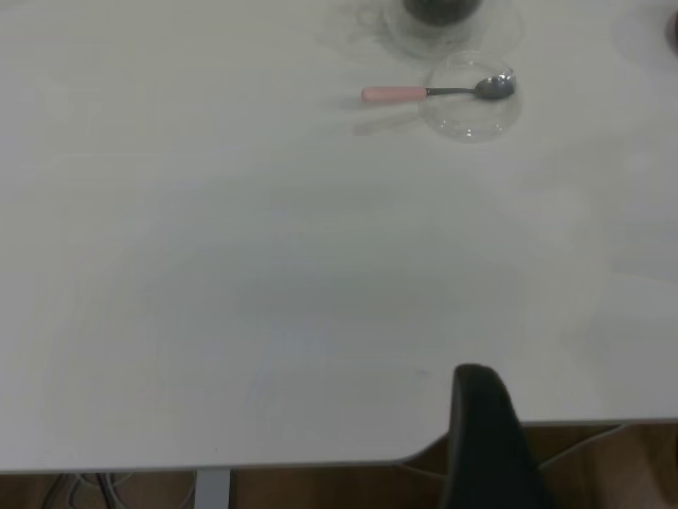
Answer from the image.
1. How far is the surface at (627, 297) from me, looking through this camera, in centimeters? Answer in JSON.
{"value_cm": 48.5}
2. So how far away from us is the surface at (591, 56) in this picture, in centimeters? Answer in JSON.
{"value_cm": 58.2}
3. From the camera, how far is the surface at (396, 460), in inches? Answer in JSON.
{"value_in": 17.1}
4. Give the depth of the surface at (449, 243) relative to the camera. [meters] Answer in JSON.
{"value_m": 0.505}
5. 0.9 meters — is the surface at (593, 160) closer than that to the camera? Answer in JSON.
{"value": true}
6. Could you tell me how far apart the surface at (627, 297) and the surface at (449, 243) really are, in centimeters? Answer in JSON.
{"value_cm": 13.6}
